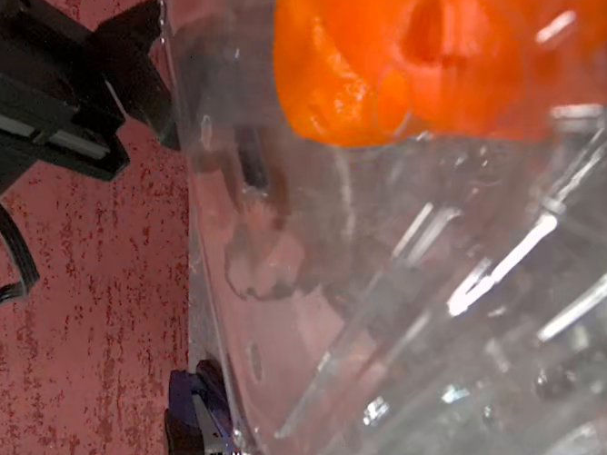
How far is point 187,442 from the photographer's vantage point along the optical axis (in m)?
0.432

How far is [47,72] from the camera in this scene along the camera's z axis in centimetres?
22.7

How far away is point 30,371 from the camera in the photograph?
0.639 m

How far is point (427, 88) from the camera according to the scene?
0.141m

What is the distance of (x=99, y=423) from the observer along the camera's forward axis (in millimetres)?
681

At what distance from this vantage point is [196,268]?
2.137 feet

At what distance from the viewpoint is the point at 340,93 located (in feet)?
0.534

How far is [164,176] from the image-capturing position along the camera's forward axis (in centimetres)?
66.2
